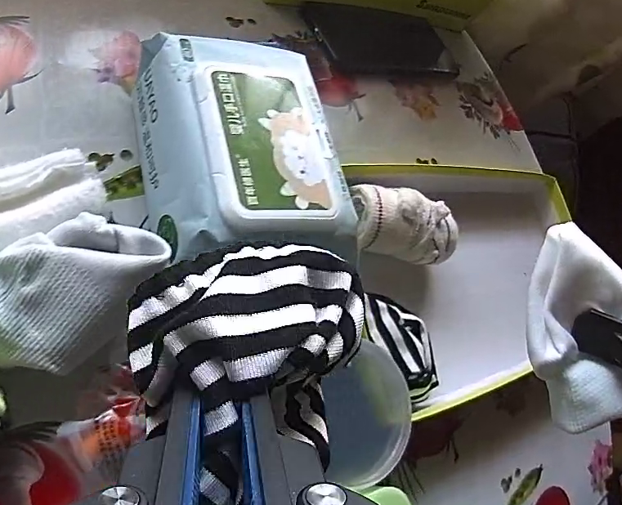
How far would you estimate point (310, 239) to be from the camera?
23.6 cm

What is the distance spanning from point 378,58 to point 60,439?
37.4cm

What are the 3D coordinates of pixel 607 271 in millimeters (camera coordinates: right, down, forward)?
(133, 7, 196)

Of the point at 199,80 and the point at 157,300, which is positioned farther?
the point at 199,80

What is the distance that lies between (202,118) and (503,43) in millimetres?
470

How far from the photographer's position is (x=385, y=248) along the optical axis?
30.4cm

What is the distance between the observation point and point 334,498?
0.078 meters

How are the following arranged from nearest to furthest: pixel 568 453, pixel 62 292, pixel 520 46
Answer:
pixel 62 292 < pixel 568 453 < pixel 520 46

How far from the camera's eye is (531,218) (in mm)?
451

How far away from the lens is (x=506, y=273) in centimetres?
40.0

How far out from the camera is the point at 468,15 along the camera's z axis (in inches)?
19.99

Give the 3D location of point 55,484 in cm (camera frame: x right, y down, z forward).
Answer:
(-11.4, 10.8, 19.2)

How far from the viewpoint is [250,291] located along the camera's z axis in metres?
0.124

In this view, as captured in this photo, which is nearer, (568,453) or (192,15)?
(192,15)

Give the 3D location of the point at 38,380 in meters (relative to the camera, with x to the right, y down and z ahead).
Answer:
(-0.125, 0.060, 0.204)

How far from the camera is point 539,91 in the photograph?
595 mm

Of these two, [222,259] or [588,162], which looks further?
[588,162]

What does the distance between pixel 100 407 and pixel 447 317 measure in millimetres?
240

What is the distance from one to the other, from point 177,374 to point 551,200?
0.437m

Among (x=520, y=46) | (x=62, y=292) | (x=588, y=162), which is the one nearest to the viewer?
(x=62, y=292)

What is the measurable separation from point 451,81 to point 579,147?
0.660 meters

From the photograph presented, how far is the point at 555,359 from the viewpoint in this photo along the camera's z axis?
0.639 feet
